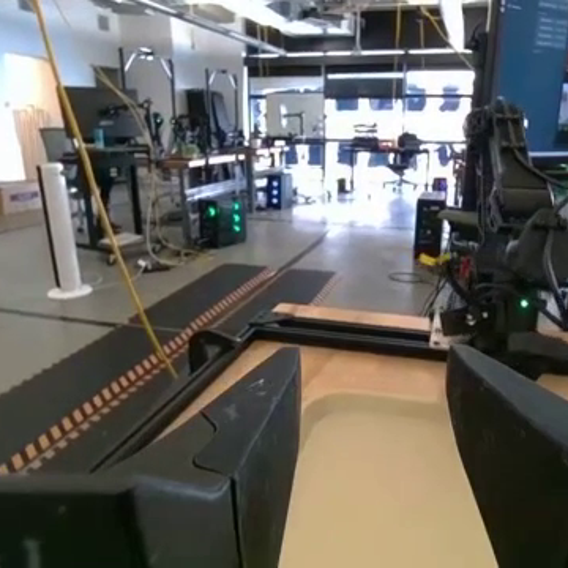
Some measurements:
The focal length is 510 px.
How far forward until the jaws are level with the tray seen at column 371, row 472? Approximately 13 inches
